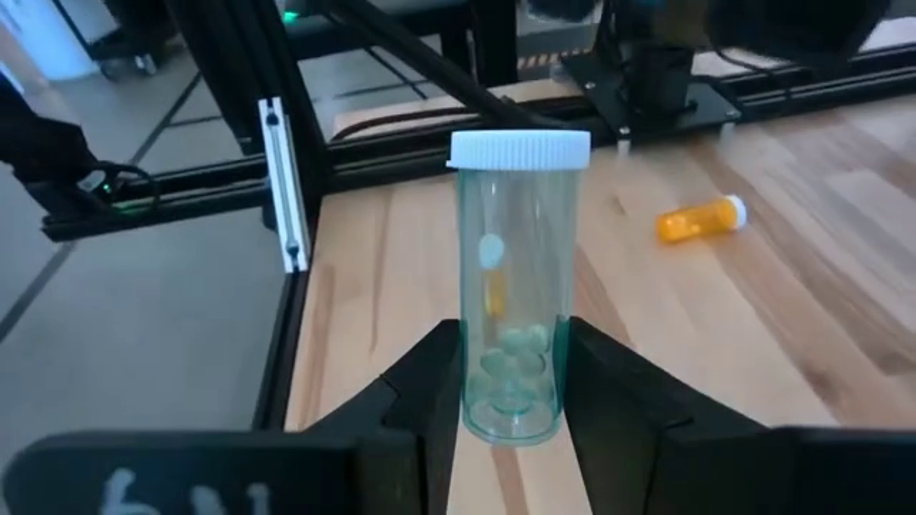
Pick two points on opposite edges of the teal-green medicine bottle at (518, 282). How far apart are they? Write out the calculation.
Real size ≈ 6.3 cm
Endpoints: (518, 130), (518, 445)
Size in the image = 445 - 130 = 315 px
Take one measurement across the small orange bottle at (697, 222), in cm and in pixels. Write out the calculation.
Real size ≈ 6.7 cm
Endpoints: (656, 234), (744, 209)
Size in the image = √((744 - 656)² + (234 - 209)²) = 91 px
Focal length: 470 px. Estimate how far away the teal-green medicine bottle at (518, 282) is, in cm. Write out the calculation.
Depth = focal length · real size / size in the image = 470 · 6.3 / 315 = 9.4 cm
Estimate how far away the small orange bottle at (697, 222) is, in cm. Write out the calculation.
Depth = focal length · real size / size in the image = 470 · 6.7 / 91 = 34.6 cm
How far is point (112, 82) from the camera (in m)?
3.079
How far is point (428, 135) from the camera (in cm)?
49.2
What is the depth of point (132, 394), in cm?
133.5
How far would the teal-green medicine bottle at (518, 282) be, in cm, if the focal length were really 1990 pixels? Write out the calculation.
Depth = focal length · real size / size in the image = 1990 · 6.3 / 315 = 39.8 cm
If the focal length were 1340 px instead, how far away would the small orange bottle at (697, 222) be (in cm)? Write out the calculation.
Depth = focal length · real size / size in the image = 1340 · 6.7 / 91 = 98.7 cm
